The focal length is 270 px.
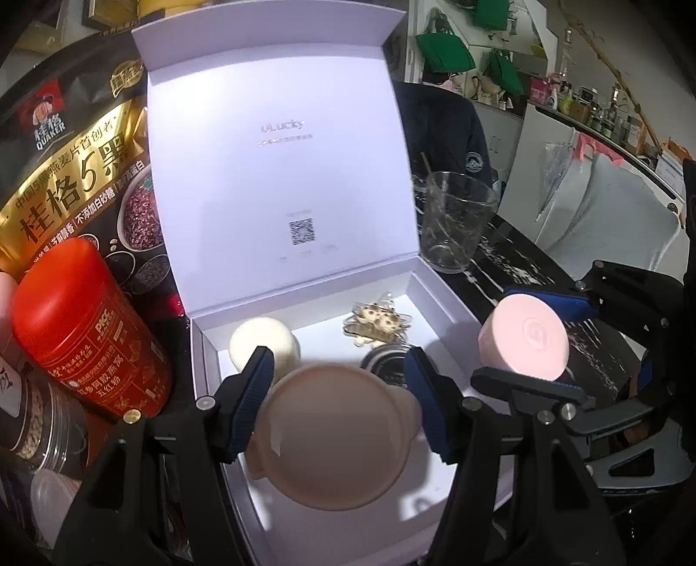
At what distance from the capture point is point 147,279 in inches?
8.32

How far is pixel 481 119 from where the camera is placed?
182.0 cm

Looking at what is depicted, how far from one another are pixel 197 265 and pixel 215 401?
145mm

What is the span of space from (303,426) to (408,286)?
0.730 ft

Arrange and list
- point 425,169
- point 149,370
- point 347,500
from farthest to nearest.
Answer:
point 425,169 → point 149,370 → point 347,500

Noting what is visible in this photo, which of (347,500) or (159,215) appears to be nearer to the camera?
(347,500)

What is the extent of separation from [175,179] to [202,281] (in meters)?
0.085

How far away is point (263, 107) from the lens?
0.177m

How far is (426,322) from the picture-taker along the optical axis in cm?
26.8

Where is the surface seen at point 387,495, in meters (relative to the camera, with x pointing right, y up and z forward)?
(0.036, -0.163, 0.150)

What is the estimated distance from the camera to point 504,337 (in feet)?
0.325

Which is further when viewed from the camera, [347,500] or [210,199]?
[210,199]

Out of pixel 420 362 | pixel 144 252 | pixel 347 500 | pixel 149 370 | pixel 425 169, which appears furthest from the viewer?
pixel 425 169

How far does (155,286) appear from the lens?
225 millimetres

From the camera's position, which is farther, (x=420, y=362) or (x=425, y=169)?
(x=425, y=169)

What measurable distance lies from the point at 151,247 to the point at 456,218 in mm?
312

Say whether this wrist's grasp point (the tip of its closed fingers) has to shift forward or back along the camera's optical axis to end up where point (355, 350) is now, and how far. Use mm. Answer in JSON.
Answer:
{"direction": "forward", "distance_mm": 113}

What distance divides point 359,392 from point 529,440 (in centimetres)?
6.4

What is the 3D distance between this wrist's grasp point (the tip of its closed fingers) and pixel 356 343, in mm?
120

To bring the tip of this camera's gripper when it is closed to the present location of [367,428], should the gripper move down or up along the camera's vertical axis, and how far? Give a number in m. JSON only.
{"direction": "down", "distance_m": 0.018}

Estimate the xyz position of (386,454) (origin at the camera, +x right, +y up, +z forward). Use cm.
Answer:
(1.6, -6.0, 7.6)

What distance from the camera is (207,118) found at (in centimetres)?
16.4

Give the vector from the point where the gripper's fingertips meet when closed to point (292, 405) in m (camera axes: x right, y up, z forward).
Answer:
(-0.017, -0.012, -0.042)

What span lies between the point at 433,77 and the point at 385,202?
1.945m

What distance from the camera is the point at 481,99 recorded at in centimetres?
176.5

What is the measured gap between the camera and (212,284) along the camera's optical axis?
198 millimetres

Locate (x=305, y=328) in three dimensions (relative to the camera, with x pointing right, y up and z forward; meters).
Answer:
(-0.034, -0.049, 0.260)
